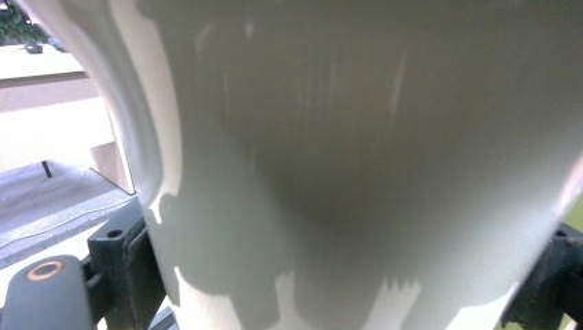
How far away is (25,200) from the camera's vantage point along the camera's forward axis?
160.6cm

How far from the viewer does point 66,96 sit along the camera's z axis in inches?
49.58

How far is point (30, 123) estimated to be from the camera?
1197 millimetres

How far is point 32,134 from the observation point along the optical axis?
1211 mm

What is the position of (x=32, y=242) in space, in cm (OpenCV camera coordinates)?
(-115.7, 35.2, 132.5)

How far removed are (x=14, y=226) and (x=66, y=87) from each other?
0.748 meters

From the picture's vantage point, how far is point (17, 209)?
5.025 ft

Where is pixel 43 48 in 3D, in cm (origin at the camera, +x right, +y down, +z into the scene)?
(-113.7, -53.3, 136.1)

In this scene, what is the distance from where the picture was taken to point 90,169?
1.927m

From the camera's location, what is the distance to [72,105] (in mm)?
1283

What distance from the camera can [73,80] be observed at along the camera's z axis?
1.261 m

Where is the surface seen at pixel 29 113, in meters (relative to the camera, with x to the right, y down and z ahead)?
(-1.044, -0.204, 1.183)

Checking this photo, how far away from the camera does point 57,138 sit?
128.1cm
